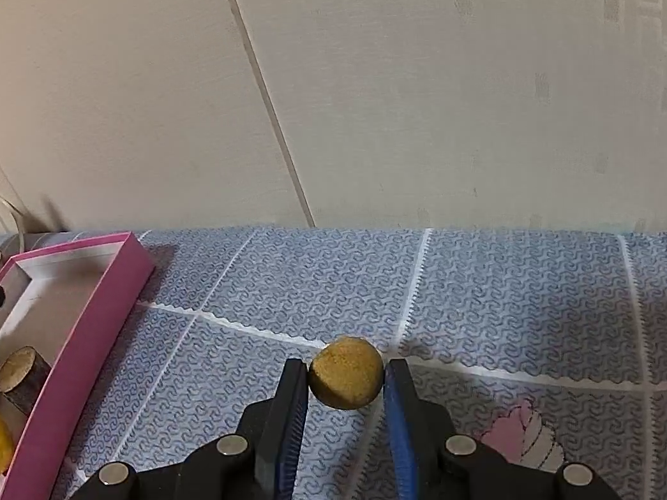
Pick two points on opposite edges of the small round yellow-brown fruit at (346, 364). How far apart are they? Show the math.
Actual size: about 2.4 cm
Opposite edges: (344, 410), (348, 336)
Size in pixels = sqrt((348 - 344)^2 + (410 - 336)^2) = 74 px
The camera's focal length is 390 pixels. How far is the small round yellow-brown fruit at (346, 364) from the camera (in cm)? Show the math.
Depth = focal length * actual size / size in pixels = 390 * 2.4 / 74 = 12.6 cm
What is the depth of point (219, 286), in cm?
22.3
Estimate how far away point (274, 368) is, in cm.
17.5
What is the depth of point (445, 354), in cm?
16.0
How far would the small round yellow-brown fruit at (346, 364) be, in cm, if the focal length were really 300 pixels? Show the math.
Depth = focal length * actual size / size in pixels = 300 * 2.4 / 74 = 9.7 cm
